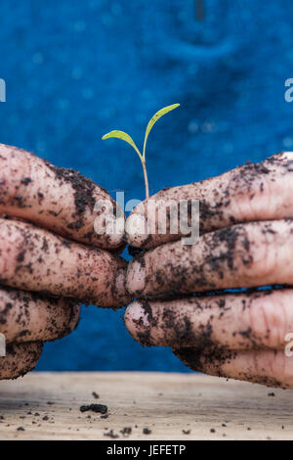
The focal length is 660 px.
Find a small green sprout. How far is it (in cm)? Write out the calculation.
Pixel: (147, 131)
Edge pixels: (146, 197), (164, 107)
Apparent size = sqrt((164 - 146)^2 + (197 - 107)^2) = 92 px
Physical size ≈ 2.9 cm
Depth = focal length * physical size / apparent size = 660 * 2.9 / 92 = 20.8 cm
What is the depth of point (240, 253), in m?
0.177
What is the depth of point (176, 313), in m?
0.187
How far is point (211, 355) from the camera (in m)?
0.190
